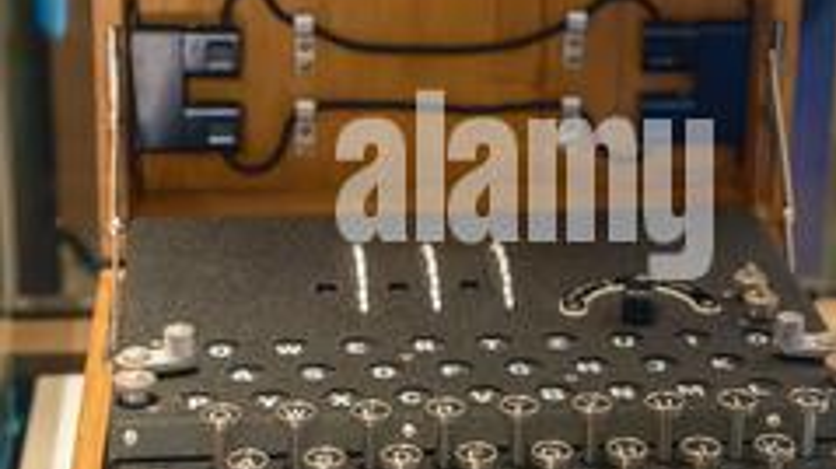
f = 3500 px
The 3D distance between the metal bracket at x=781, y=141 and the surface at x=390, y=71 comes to 0.15 meters.
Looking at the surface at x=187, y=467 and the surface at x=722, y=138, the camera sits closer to the surface at x=187, y=467.
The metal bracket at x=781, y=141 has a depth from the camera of 1.31 meters.
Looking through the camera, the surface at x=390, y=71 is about 1.33 meters away.
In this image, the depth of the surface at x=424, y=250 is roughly 1.27 meters.
